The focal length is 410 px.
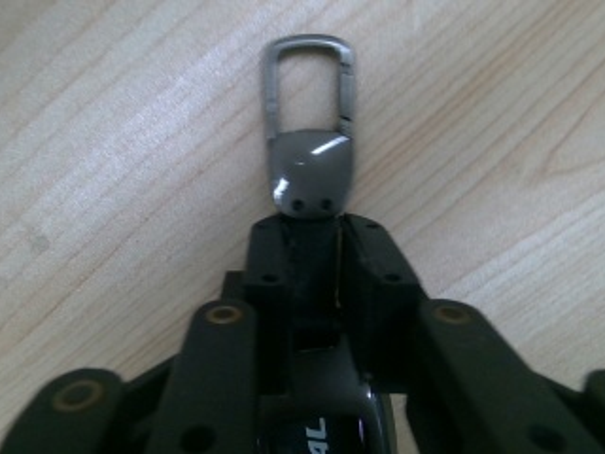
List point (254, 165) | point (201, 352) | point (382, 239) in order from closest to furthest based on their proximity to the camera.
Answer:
point (201, 352) < point (382, 239) < point (254, 165)

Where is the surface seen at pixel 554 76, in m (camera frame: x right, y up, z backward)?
(0.064, 0.038, -0.109)

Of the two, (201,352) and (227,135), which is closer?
(201,352)

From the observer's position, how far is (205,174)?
0.105 meters

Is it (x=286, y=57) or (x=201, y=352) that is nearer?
(x=201, y=352)

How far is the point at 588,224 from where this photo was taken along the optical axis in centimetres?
11.8

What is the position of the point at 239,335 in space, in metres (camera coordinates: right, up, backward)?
(-0.010, -0.018, -0.066)

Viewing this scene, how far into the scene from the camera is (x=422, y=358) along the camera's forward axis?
0.229 feet

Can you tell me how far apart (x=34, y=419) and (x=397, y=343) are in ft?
0.197

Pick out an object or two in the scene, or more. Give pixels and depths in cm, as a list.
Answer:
- metal clip (307, 142): 8.5 cm

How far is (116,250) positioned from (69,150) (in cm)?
2.8

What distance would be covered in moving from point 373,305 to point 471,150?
5.8cm

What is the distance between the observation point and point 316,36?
99mm

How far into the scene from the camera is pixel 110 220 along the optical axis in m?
0.105

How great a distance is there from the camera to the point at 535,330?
123 millimetres

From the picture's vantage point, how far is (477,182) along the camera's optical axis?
0.368 feet

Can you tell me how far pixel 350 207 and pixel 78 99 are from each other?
0.073 meters

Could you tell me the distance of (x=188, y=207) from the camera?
0.106m
